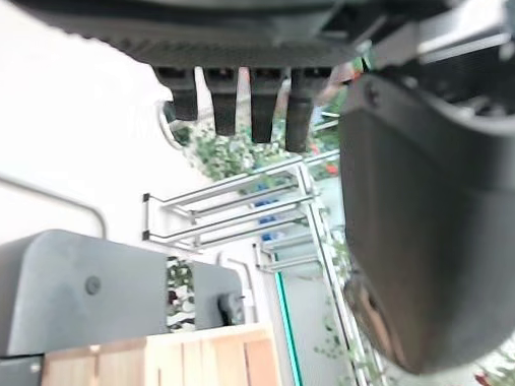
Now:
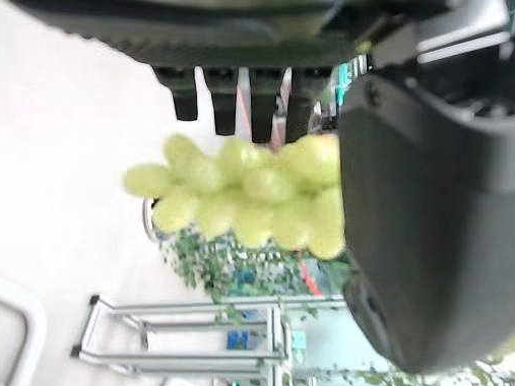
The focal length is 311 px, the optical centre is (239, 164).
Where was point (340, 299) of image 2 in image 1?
hidden
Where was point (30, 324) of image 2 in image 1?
[105, 216]
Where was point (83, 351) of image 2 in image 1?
[152, 234]
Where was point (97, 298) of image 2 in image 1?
[148, 195]
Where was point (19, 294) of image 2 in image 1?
[87, 193]
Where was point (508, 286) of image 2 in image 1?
on the gripper
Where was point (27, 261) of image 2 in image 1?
[82, 170]
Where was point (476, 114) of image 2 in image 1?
on the gripper
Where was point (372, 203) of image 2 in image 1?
on the gripper
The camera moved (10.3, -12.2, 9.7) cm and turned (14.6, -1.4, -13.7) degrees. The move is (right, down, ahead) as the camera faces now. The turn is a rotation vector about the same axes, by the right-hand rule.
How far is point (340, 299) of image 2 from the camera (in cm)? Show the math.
Match in image 1: hidden, so can't triangulate
Depth by eye ≈ 112.4 cm
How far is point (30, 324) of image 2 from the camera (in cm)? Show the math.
Match in image 1: (105, 216)
Lens distortion: small
With the camera's turn undone = (105, 216) rotated by (-14.6, 1.4, 13.7) degrees = (87, 266)
Disparity in y = 266 - 324 = -58 px
Pixels from centre = 266 - 164 = 102 px
Depth = (focal length × move down - pixels from centre × move ahead) / disparity = (311 × (-12.2) - 102 × 9.7) / (-58) = (-3794.2 - 989.4) / (-58) = -4783.6 / (-58) = 82.5 cm
